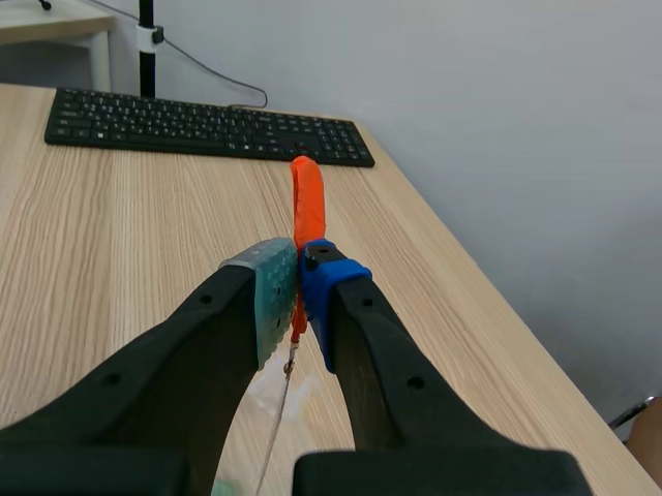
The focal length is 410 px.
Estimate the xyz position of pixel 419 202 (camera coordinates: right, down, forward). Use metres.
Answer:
(0.117, -0.062, 0.577)

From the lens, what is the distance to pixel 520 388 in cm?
36.8

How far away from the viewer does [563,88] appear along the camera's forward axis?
59.3cm

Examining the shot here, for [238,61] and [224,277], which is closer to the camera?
[224,277]

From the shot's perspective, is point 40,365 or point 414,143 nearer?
point 40,365

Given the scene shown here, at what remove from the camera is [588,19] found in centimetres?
54.2

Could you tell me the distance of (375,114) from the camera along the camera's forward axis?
71.5 centimetres

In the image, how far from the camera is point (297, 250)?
12.4 centimetres

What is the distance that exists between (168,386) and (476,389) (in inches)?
13.36

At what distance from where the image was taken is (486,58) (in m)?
0.609

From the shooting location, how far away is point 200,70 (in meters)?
0.792

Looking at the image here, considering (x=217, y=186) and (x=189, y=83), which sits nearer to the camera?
(x=217, y=186)

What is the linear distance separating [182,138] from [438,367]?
403mm

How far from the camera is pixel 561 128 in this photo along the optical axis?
62.2 centimetres

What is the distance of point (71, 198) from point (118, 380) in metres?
0.409

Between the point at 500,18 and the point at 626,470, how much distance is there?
1.873 ft

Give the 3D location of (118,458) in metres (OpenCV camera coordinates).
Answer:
(-0.023, 0.022, 0.042)

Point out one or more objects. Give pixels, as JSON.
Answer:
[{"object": "strip", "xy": [276, 434]}]
